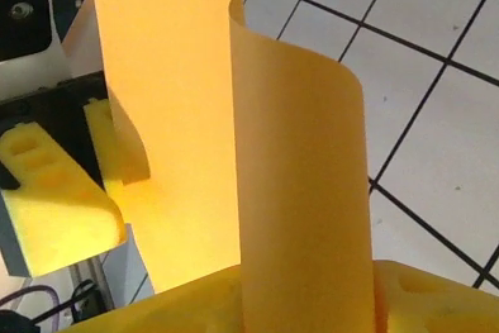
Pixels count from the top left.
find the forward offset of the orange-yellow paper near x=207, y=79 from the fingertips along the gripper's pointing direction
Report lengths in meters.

Still 0.06 m.

